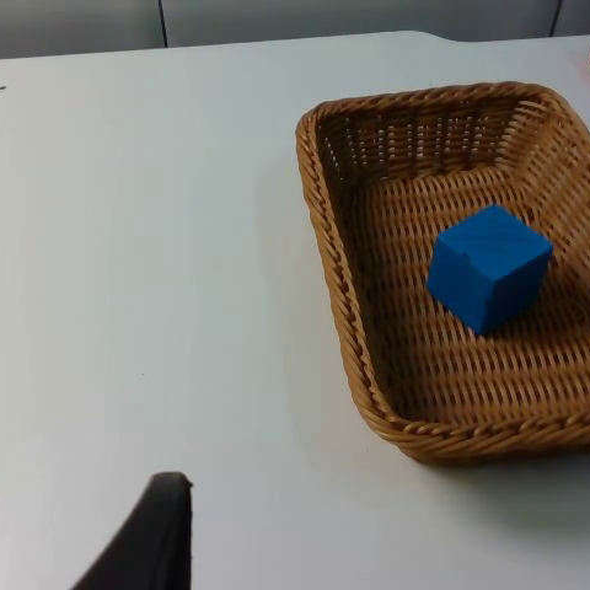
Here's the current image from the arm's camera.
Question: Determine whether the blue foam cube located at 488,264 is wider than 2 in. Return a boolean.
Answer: true

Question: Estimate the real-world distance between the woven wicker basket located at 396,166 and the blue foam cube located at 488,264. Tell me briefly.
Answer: Approximately 6.5 in.

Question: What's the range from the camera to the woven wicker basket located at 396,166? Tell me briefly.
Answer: Estimated at 23.3 in.

